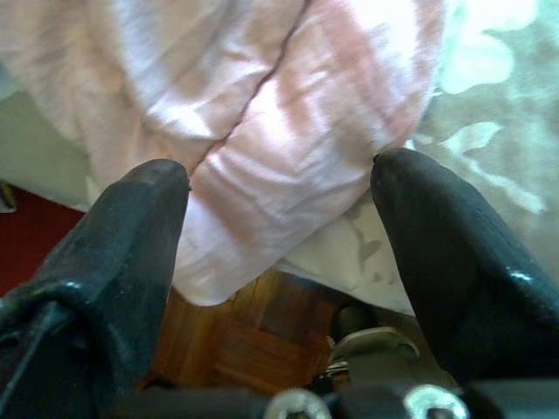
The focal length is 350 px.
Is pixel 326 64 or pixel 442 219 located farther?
pixel 326 64

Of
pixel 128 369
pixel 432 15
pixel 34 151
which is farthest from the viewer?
pixel 34 151

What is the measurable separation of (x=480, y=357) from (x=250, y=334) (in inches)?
21.69

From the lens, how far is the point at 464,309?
6.2 cm

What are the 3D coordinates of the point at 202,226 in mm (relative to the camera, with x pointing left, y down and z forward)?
(25, 7, 122)

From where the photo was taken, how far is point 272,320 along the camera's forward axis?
571mm

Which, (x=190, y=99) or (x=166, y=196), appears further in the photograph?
(x=190, y=99)

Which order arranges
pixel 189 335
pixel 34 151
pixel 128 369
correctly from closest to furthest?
pixel 128 369, pixel 34 151, pixel 189 335

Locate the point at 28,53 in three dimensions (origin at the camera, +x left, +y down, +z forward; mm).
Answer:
(81, -50, 115)

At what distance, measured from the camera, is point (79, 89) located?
11.5cm

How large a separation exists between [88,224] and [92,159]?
0.080 meters

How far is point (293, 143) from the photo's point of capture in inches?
3.86

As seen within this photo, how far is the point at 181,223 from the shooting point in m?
0.102

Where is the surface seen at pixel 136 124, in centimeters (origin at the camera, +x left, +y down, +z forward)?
(4.4, -2.6, 11.2)

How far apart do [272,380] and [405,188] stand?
55.5 centimetres

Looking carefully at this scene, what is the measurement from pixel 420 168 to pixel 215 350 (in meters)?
0.573

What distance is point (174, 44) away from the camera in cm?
9.3

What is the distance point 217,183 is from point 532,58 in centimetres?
9.8

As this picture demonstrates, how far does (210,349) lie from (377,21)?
1.928 ft

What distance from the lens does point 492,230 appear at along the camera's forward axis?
0.060m

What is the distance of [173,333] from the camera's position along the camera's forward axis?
598 millimetres

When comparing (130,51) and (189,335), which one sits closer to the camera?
(130,51)

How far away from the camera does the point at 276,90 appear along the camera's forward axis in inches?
3.85
